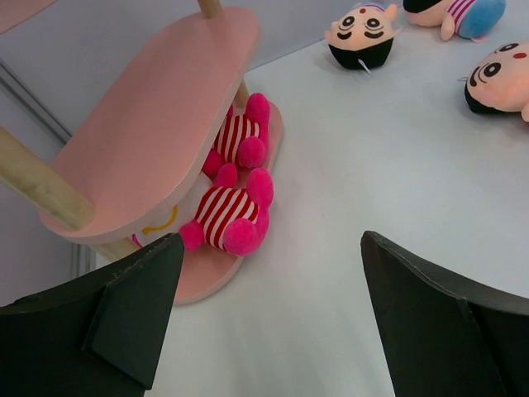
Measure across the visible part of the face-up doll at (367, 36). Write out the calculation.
True size ~ 12.4 cm
Endpoints: (326, 38), (395, 35)
Size in the image = sqrt((395 - 326)**2 + (38 - 35)**2) = 69 px
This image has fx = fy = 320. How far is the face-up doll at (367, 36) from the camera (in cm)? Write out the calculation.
Depth = focal length * true size / size in the image = 320 * 12.4 / 69 = 57.5 cm
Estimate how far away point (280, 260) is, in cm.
43.0
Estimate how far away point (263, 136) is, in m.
0.480
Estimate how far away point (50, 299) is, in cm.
7.3
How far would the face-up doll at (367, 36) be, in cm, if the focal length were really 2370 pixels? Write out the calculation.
Depth = focal length * true size / size in the image = 2370 * 12.4 / 69 = 425.9 cm
